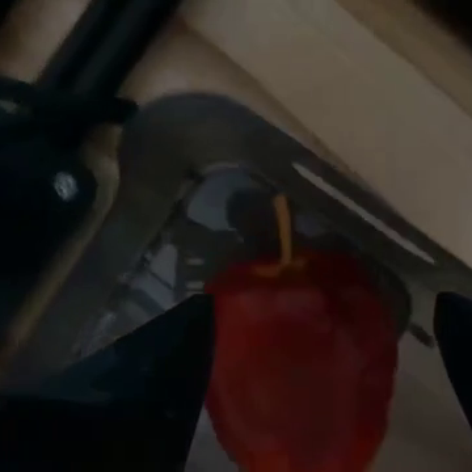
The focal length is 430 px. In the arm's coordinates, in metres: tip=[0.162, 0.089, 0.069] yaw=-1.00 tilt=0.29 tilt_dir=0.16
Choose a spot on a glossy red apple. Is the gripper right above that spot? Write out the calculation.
Glossy red apple: at (302, 353)
Spot straight below the gripper: (316, 293)
Gap right in the image ≈ -0.005 m
Gap up in the image ≈ -0.018 m
Image right, in the arm's axes = (cos(yaw), sin(yaw)) = (cos(-1.00), sin(-1.00)) = (0.540, -0.841)
Image up, in the arm's axes = (-sin(yaw), cos(yaw)) = (0.841, 0.540)
Move = gap right · image right + gap up · image up = -0.005 · (0.540, -0.841) + (-0.018) · (0.841, 0.540) = (-0.018, -0.006) m
Target = tip + move = (0.162, 0.089) + (-0.018, -0.006) = (0.144, 0.083) m
Length of the move = √((-0.018)² + (-0.006)²) = 0.019 m
Lined up (within 0.02 m)? 0.019 < 0.02, so yes
